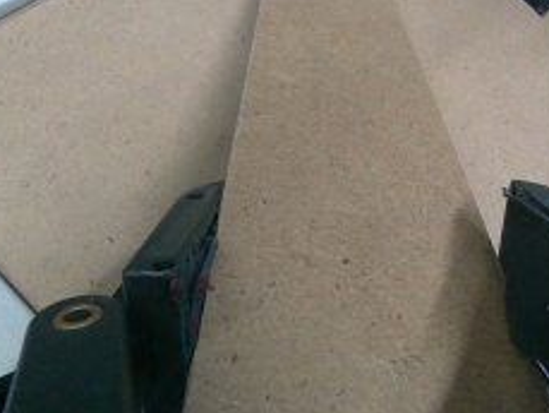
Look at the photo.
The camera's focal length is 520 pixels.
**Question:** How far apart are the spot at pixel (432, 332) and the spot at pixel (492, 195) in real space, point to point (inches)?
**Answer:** 3.9 inches

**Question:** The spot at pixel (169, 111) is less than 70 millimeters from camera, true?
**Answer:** No

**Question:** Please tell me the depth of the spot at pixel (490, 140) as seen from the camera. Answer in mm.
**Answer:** 176 millimeters

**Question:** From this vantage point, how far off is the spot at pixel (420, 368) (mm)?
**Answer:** 78 millimeters

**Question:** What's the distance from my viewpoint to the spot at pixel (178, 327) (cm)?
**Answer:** 7.4 centimeters

